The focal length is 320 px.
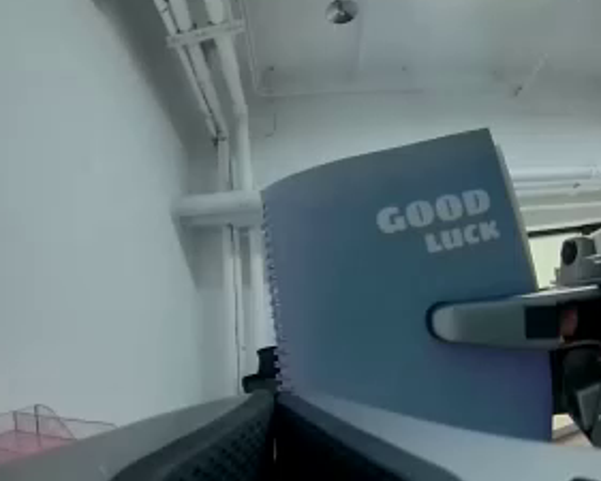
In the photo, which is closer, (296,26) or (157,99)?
(157,99)

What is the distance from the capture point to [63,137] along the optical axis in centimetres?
83.8

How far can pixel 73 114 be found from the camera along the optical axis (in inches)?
34.60

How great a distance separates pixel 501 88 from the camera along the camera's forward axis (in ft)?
7.814

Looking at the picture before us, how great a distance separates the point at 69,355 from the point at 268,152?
1.774 metres

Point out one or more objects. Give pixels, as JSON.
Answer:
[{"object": "pink mesh organizer", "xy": [20, 443]}]

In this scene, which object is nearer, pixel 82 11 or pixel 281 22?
pixel 82 11

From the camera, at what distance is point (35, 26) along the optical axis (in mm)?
645

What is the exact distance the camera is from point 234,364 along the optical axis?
1.958m

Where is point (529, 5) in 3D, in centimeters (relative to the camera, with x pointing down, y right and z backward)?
(-157.6, 159.6, -168.3)

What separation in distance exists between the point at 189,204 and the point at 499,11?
2438 mm

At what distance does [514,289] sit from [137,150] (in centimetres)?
151.0

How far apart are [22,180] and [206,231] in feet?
4.848

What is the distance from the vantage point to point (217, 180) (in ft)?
6.742

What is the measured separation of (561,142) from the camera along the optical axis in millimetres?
2284

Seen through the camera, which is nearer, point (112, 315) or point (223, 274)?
point (112, 315)

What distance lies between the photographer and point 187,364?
1829 mm

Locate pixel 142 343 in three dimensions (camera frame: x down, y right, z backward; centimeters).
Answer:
(47.2, -71.0, -132.3)
